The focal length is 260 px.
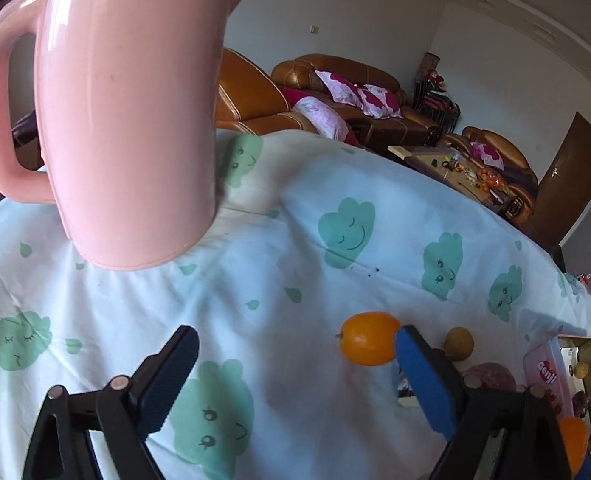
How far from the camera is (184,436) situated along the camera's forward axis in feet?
0.302

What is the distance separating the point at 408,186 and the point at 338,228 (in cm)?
7.7

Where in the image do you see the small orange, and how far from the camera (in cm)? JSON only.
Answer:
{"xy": [369, 343], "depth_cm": 13.5}

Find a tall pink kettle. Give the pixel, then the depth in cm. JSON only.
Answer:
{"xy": [125, 115], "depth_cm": 10.0}

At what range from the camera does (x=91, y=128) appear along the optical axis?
0.093 metres

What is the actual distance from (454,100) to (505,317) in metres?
4.478

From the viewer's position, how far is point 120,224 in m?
0.138

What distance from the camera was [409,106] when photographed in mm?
3352

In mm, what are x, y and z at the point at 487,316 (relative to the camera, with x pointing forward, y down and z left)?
(200, 73, -192)

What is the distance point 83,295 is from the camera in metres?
0.133

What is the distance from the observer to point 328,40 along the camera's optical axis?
7.048ft

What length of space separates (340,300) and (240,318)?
0.241 feet

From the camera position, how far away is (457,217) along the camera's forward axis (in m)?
0.212

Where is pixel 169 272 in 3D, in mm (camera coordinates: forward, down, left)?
(168, 22, 89)

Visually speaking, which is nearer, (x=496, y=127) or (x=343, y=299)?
(x=343, y=299)

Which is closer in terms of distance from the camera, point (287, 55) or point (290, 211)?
point (290, 211)

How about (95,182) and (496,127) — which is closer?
(95,182)

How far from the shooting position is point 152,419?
57mm

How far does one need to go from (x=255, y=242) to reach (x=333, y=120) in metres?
1.114
